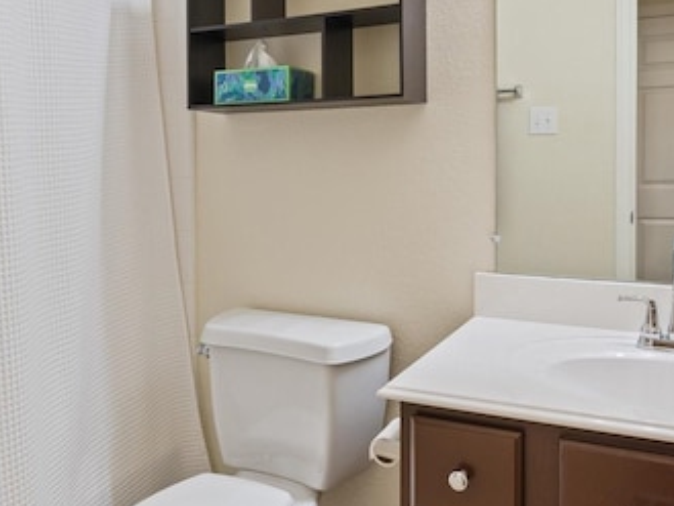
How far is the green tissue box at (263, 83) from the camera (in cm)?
162.2
